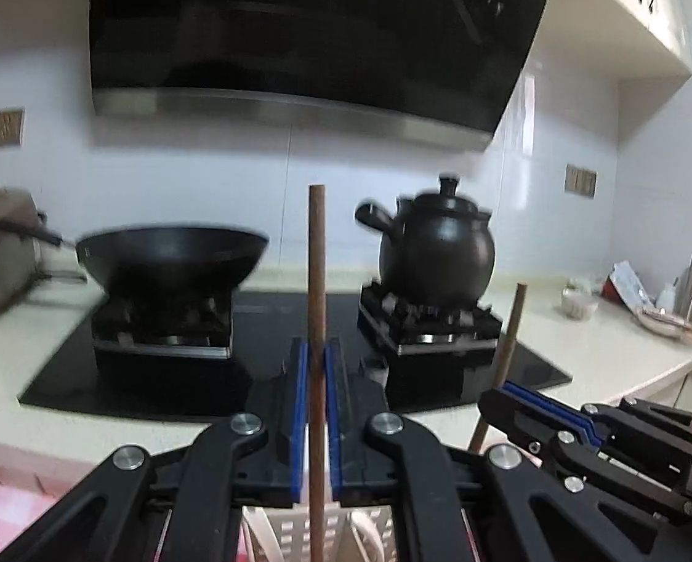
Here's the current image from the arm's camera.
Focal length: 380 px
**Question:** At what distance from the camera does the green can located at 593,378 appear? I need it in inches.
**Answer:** can't see any green can

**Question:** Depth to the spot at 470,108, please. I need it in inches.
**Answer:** 29.8 inches

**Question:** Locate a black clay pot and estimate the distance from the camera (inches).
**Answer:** 436,246, 23.1 inches

